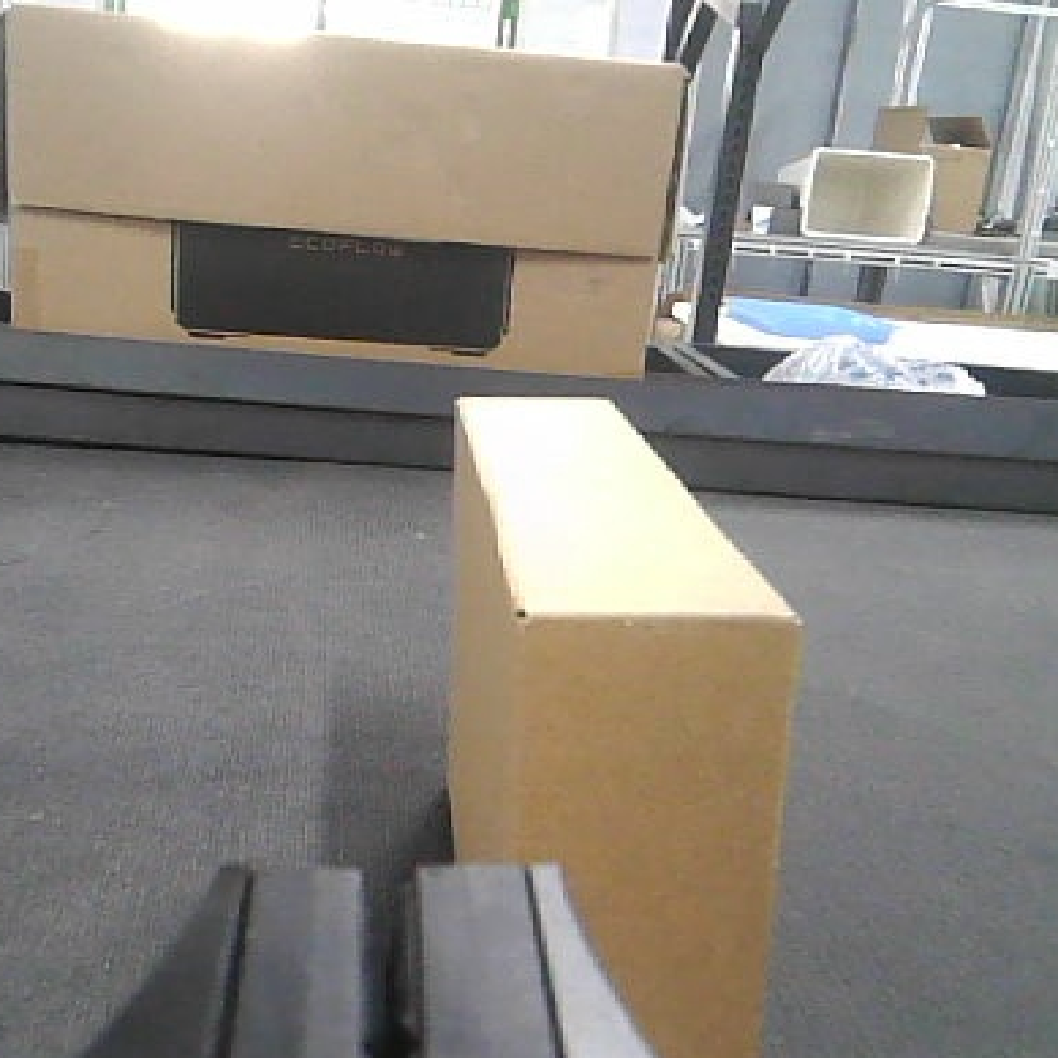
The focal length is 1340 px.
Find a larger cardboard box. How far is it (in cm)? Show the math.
Pixel: (325, 194)
Opposite edges: (9, 165), (667, 225)
Size in pixels = √((667 − 9)² + (225 − 165)²) = 661 px
Real size ≈ 47.2 cm
Depth = focal length × real size / size in pixels = 1340 × 47.2 / 661 = 95.7 cm
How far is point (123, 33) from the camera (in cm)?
91.0
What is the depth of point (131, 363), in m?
0.954
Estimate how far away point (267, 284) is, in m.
0.974
